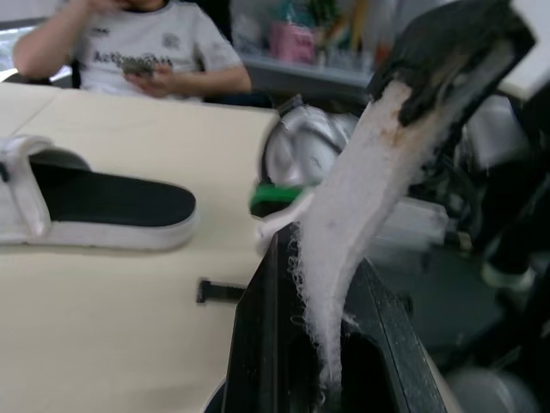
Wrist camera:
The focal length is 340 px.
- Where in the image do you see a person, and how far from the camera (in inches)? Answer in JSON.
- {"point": [137, 44], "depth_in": 38.2}
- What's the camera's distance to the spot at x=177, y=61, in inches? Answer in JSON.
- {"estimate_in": 39.6}
